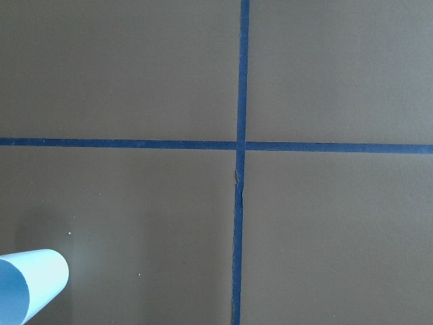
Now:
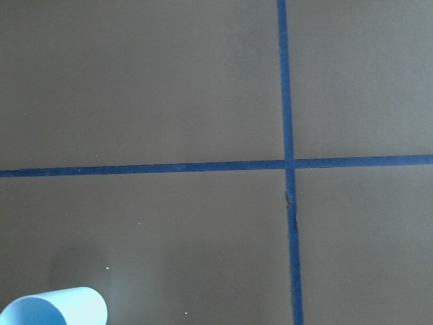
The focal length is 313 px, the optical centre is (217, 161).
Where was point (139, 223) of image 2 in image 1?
[100, 194]
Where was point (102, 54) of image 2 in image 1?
[66, 26]
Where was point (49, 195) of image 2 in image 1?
[14, 163]
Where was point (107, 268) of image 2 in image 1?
[69, 233]
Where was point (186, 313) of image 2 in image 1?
[139, 274]
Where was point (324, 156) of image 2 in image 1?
[272, 139]
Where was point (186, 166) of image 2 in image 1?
[145, 142]
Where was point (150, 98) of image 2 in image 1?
[113, 74]
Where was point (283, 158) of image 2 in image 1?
[235, 139]
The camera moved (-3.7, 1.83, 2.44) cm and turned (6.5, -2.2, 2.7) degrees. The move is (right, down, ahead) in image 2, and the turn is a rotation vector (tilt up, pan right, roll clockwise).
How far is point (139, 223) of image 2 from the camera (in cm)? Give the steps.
Same point in image 1: (100, 194)
Lens distortion: small
Without the rotation = (100, 194) rotated by (-6.5, 2.2, -2.7) degrees = (114, 235)
Parallax in x = 114 - 139 = -25 px
Pixels from centre = 114 - 217 = -103 px
Depth = (focal length * move right - pixels from centre * move ahead) / parallax = (313 * (-3.7) - (-103) * 2.44) / (-25) = (-1158.1 - (-251.32)) / (-25) = -906.78 / (-25) = 36.3 cm
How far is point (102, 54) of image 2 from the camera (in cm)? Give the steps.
Same point in image 1: (66, 26)
Lens distortion: small
Without the rotation = (66, 26) rotated by (-6.5, 2.2, -2.7) degrees = (81, 75)
Parallax in x = 81 - 102 = -21 px
Pixels from centre = 81 - 217 = -136 px
Depth = (focal length * move right - pixels from centre * move ahead) / parallax = (313 * (-3.7) - (-136) * 2.44) / (-21) = (-1158.1 - (-331.84)) / (-21) = -826.26 / (-21) = 39.3 cm
